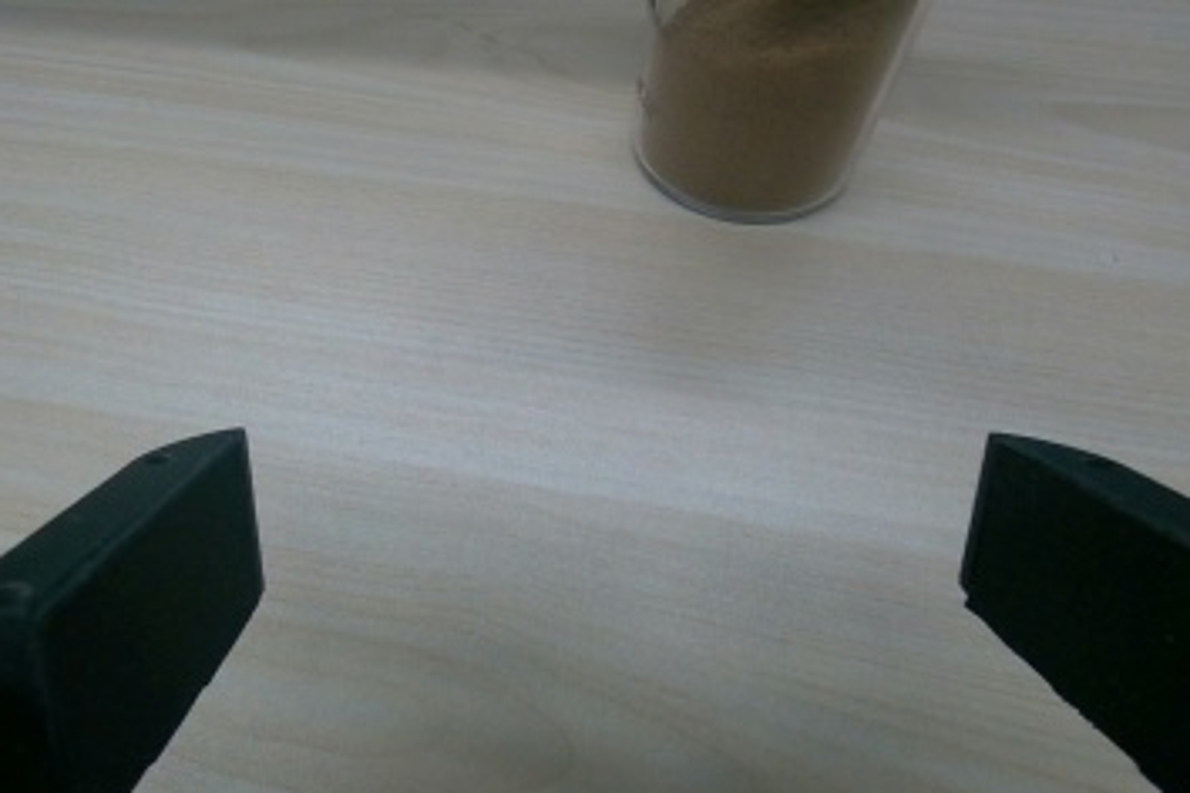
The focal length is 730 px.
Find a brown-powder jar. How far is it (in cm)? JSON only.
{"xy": [771, 68], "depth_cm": 16.2}
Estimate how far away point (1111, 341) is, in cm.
17.5
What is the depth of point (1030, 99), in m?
0.228
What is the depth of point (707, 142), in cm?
18.3
